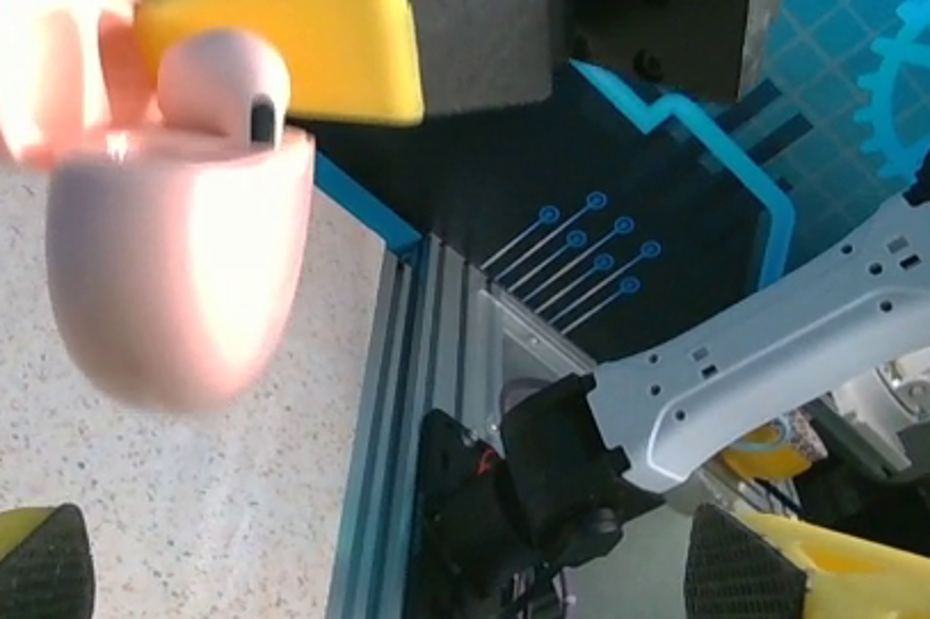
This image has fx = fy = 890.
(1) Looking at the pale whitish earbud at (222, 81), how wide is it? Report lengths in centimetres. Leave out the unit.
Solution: 1.7
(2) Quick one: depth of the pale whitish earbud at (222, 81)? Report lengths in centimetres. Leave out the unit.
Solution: 10.8
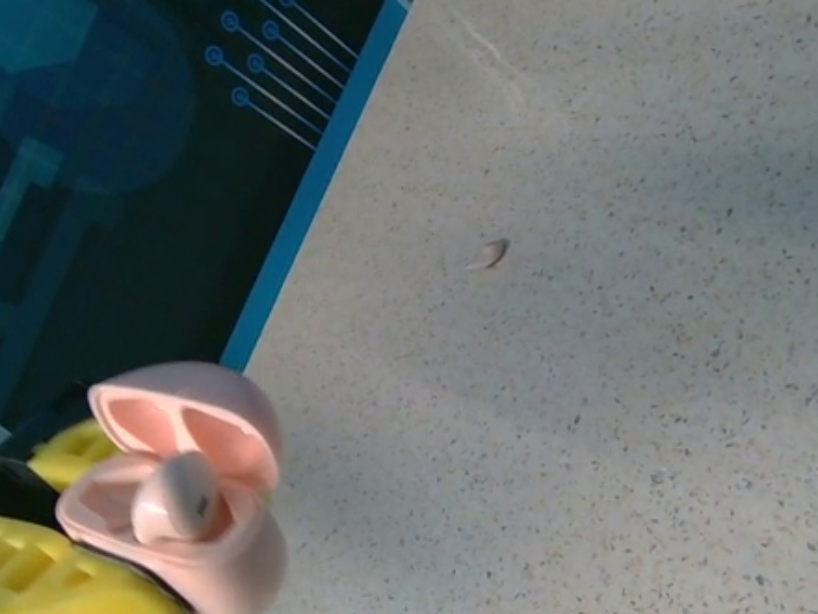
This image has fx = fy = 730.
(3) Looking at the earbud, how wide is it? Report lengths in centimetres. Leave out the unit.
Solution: 1.5
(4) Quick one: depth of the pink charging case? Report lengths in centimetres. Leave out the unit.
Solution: 14.3
